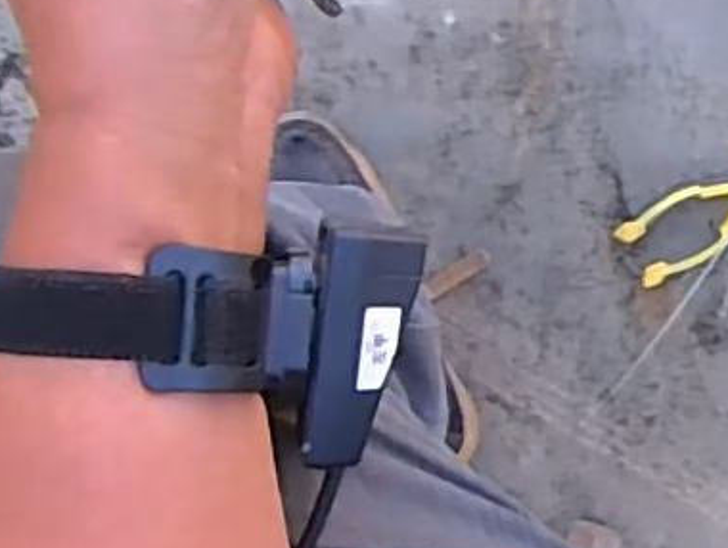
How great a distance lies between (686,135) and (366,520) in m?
0.48

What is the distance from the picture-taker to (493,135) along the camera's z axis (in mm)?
783

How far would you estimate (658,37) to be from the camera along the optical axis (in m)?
0.76

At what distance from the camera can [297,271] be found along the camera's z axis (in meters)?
0.32

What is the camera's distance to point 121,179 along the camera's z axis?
0.28 meters

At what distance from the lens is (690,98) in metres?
0.76

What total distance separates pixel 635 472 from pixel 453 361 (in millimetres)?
151

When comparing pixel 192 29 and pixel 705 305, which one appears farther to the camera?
pixel 705 305

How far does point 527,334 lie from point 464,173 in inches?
4.77

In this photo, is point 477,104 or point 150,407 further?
point 477,104

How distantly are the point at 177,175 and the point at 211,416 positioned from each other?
0.06 metres

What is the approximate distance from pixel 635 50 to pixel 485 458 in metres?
0.30

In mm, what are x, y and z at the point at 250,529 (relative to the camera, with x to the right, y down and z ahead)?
(-29, 66, 299)

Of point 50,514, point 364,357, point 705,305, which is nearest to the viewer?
point 50,514

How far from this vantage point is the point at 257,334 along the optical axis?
298mm

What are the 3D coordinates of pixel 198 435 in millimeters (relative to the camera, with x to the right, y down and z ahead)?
(-41, 41, 290)

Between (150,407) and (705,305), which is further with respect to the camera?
(705,305)

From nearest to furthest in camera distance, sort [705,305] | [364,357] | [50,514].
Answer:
[50,514], [364,357], [705,305]

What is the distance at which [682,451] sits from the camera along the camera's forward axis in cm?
77.0

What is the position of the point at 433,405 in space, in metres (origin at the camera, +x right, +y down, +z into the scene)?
(0.044, 0.083, 0.710)

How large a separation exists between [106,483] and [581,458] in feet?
1.80

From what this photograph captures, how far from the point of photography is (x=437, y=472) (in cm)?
40.5

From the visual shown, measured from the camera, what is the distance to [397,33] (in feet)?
2.60
